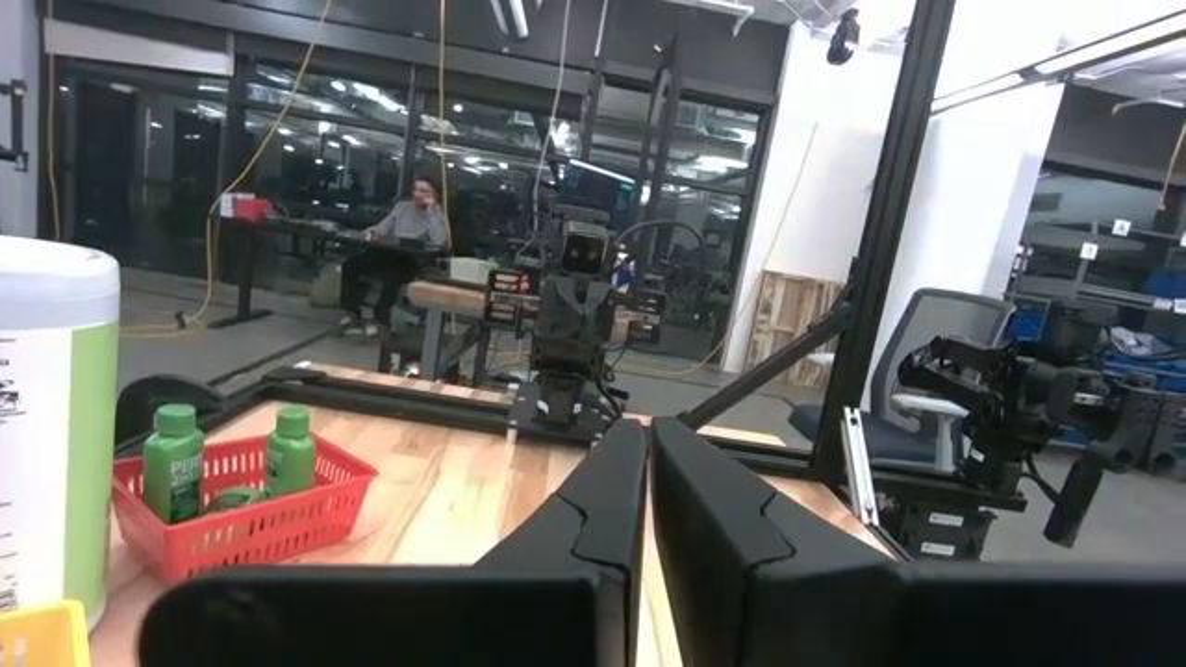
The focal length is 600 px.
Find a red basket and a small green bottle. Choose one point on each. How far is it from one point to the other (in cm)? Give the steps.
Red basket: at (286, 527), depth: about 42.0 cm
Small green bottle: at (290, 441), depth: about 44.7 cm
Offset across the image: about 5.7 cm
Depth offset = 44.7 - 42.0 = 2.7 cm
Distance = sqrt(offset across the image^2 + depth offset^2) = sqrt(5.7^2 + 2.7^2) = 6.3 cm
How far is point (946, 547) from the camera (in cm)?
79.6
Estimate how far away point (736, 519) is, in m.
0.07
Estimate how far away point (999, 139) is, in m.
3.37
